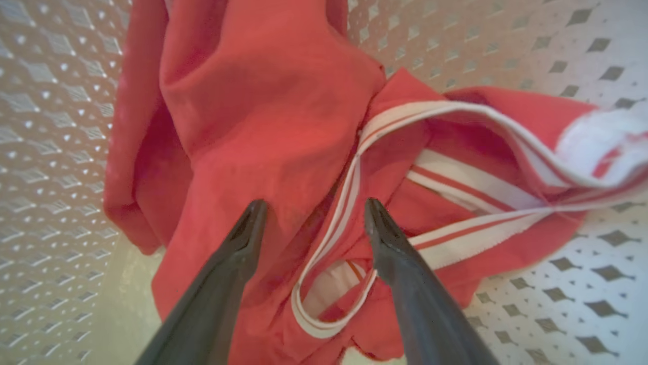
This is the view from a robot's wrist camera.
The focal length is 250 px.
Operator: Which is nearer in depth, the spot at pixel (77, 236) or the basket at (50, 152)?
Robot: basket at (50, 152)
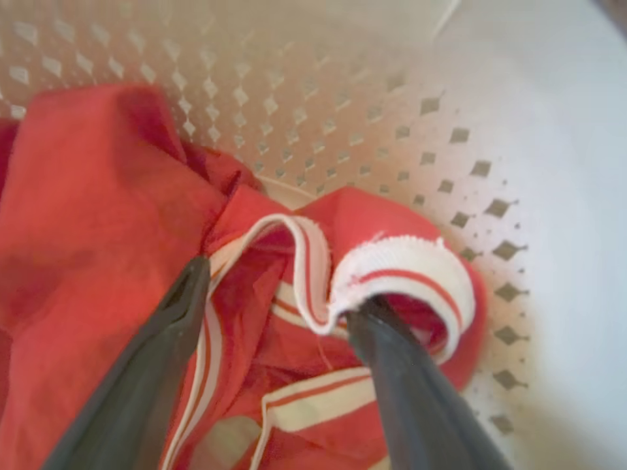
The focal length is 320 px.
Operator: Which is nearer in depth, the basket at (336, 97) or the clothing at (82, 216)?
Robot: clothing
